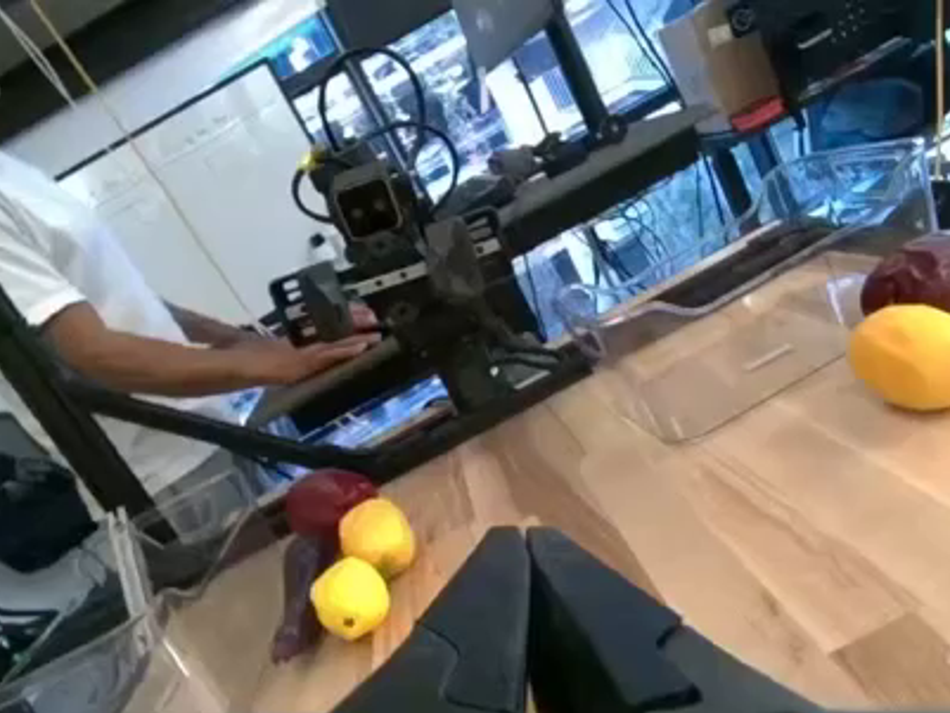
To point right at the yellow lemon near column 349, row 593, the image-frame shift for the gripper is down.
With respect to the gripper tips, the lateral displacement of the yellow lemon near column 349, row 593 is 87 mm to the left.
